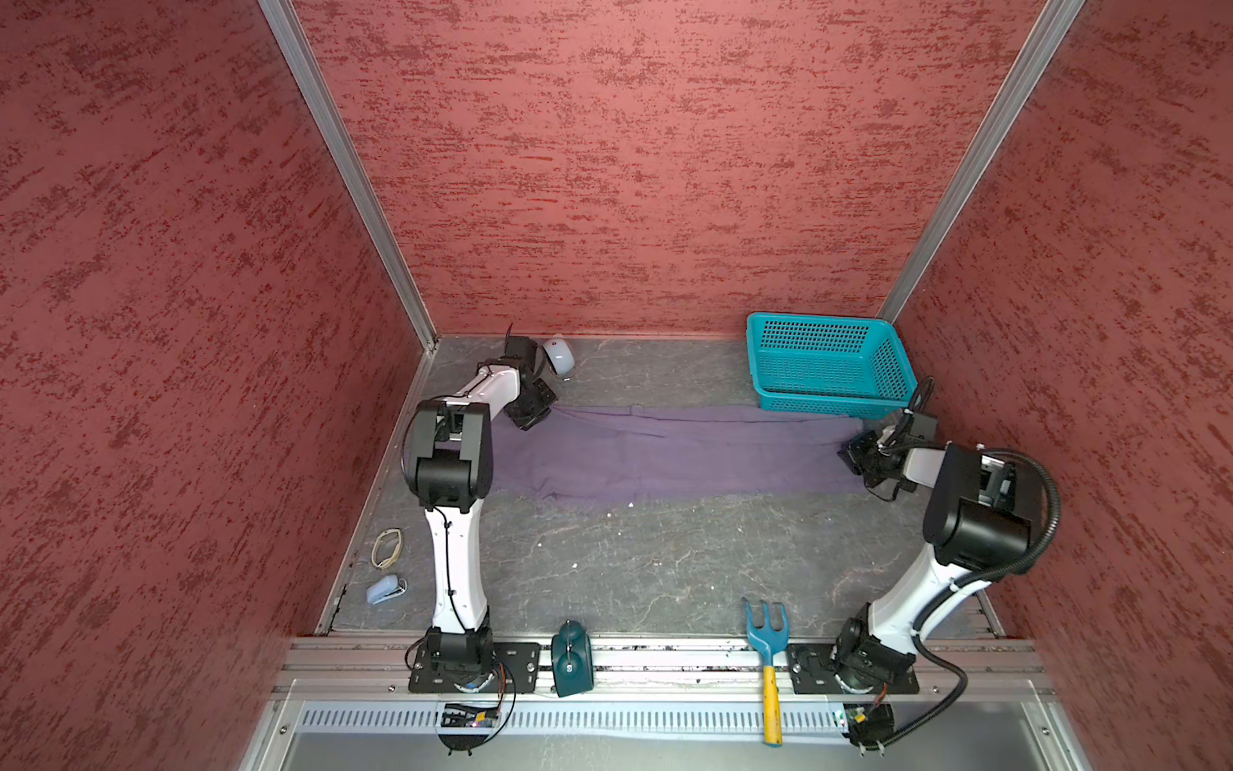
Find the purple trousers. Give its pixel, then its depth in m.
(574, 456), 0.995 m
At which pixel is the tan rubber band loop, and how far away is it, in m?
(384, 563), 0.845 m
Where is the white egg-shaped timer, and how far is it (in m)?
(560, 356), 1.098 m
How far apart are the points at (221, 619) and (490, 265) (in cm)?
78.9
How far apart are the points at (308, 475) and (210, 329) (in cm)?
29.5
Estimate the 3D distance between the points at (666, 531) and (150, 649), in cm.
72.9
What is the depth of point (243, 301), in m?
0.679
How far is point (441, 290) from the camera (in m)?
1.163
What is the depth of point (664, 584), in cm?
84.5
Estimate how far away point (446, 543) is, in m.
0.616
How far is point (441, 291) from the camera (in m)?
1.166
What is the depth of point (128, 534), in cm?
52.3
